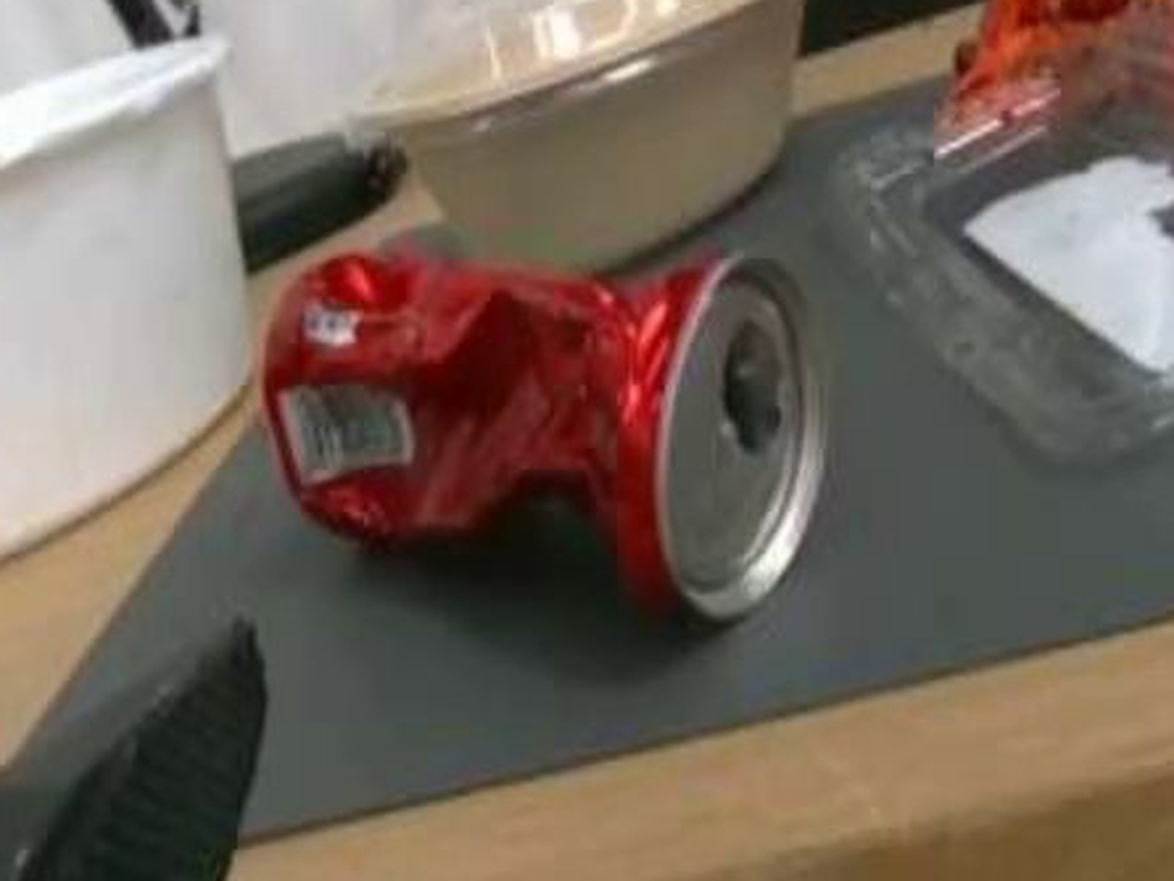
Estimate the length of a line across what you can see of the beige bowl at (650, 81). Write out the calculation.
Real size ≈ 13.8 cm
Opposite edges: (428, 188), (799, 11)
Size in the image = √((799 - 428)² + (188 - 11)²) = 411 px
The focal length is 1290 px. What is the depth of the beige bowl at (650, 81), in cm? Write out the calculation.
Distance from the camera = focal length · real size / size in the image = 1290 · 13.8 / 411 = 43.3 cm
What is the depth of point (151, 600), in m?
0.332
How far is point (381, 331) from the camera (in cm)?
27.9
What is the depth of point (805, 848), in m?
0.187
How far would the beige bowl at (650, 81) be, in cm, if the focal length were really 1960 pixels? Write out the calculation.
Distance from the camera = focal length · real size / size in the image = 1960 · 13.8 / 411 = 65.8 cm
